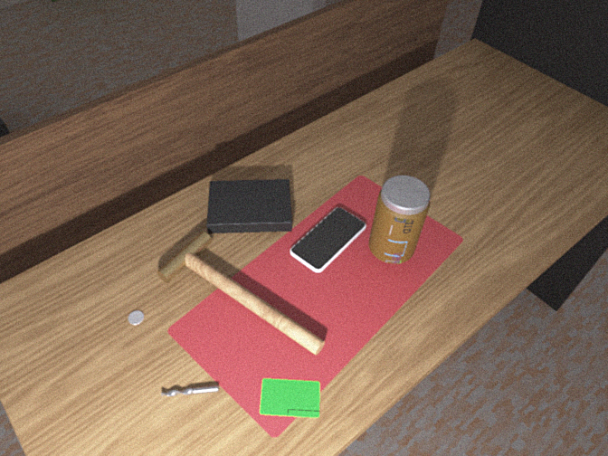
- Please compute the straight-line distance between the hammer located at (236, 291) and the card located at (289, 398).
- 19.2 cm
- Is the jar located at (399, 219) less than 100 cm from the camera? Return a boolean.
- true
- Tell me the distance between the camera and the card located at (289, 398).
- 75.4 cm
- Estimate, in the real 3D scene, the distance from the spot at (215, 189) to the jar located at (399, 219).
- 36.4 cm
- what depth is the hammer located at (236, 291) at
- 84.1 cm
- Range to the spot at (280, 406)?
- 74.5 cm
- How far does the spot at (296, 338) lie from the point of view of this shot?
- 79.8 cm
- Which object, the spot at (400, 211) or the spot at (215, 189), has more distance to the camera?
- the spot at (215, 189)
